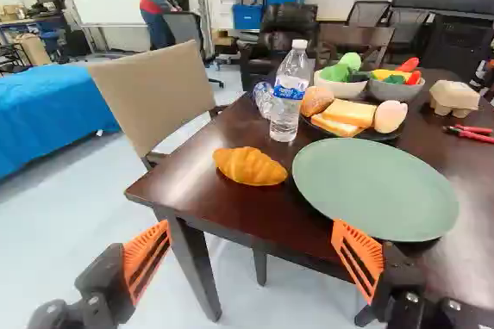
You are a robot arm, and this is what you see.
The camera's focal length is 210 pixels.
To focus on the golden-brown croissant located at 250,166 instead of the beige chair located at 153,97, should a photographer set the lens nearer or farther?
Nearer.
If the golden-brown croissant located at 250,166 were pushed sideways until it fit snugly against the beige chair located at 153,97, which way would it travel in the photo, left or right?
Left.
Would cropping away the left half of this picture keep the egg carton located at 453,99 in view?
Yes.
Facing the camera, which way do I nudge the beige chair located at 153,97 so it gets nearer the golden-brown croissant located at 250,166, my left or right?
Left.
